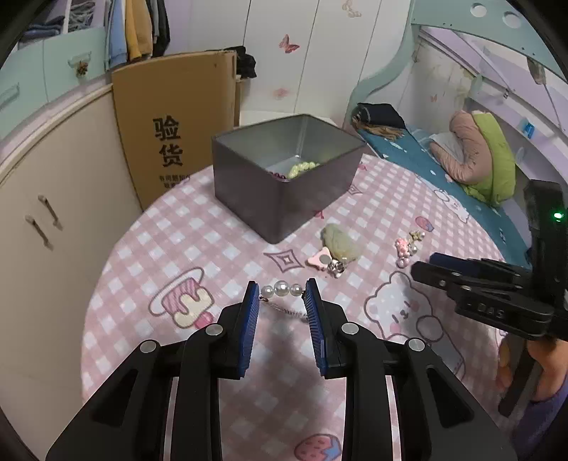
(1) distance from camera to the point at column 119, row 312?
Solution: I'd estimate 13.1 cm.
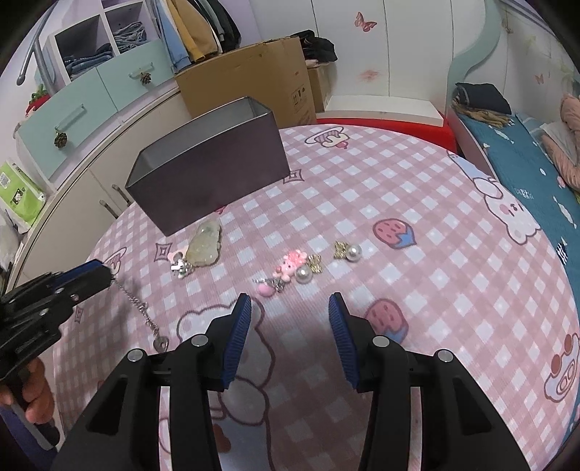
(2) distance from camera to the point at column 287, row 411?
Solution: I'd estimate 9.8 cm.
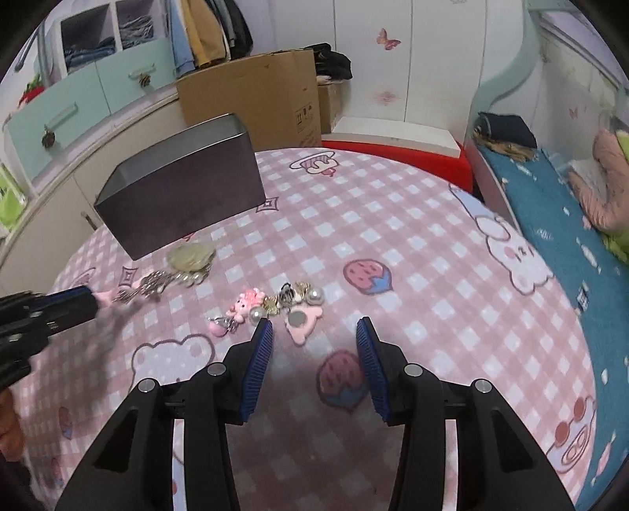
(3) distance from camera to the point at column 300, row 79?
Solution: I'd estimate 65.6 cm.
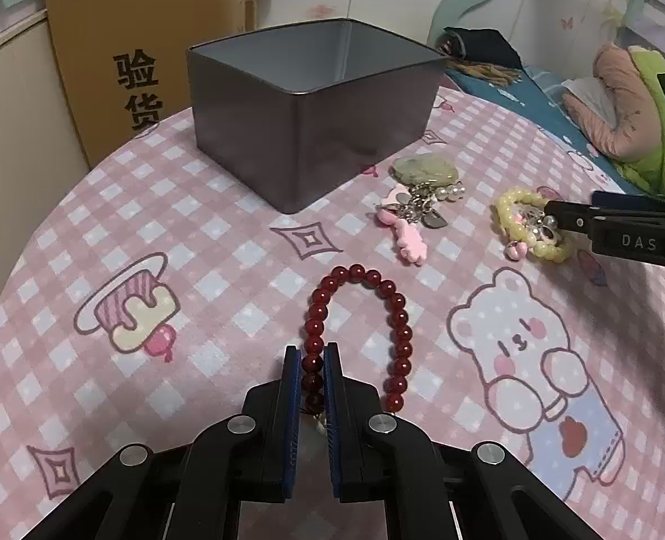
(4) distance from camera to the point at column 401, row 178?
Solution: I'd estimate 20.4 cm.
